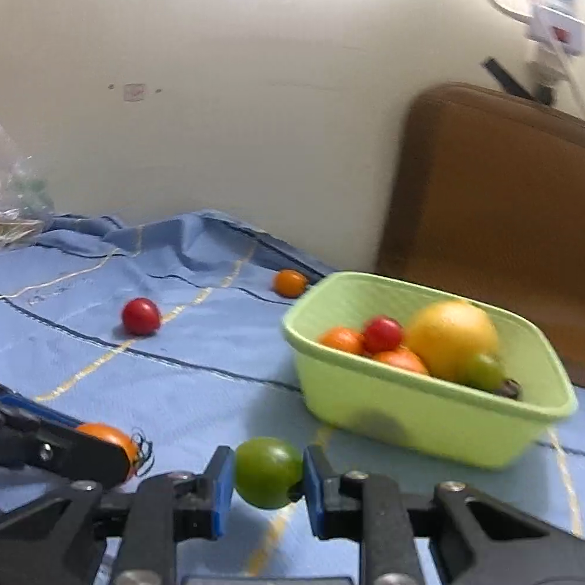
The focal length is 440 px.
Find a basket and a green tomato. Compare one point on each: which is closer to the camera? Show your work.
Basket: pixel (418, 414), depth ~ 21.0 cm
Green tomato: pixel (268, 472), depth ~ 14.1 cm
Depths: 14.1 < 21.0
Answer: green tomato
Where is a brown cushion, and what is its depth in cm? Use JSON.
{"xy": [530, 223], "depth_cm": 40.7}
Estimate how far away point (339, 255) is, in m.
0.514
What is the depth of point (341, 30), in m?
0.394
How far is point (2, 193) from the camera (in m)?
0.490
